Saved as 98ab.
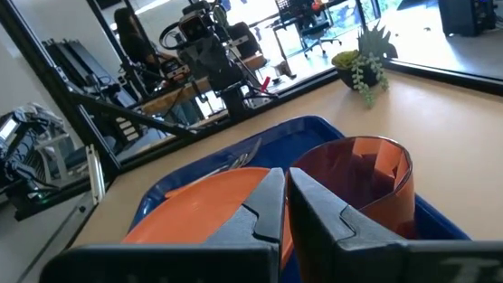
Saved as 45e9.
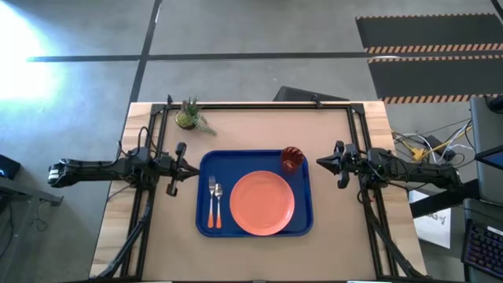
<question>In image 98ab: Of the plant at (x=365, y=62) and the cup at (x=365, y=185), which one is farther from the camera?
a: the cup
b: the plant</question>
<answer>b</answer>
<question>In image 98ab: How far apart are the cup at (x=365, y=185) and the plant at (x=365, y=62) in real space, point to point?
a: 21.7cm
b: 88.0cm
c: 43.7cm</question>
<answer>c</answer>
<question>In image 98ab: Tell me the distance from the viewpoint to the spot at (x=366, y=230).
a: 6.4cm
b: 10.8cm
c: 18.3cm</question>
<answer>a</answer>
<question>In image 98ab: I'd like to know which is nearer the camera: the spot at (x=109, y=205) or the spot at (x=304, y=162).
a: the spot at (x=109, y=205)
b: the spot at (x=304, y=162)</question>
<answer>b</answer>
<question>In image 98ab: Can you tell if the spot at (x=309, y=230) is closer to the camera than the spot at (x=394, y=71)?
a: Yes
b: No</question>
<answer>a</answer>
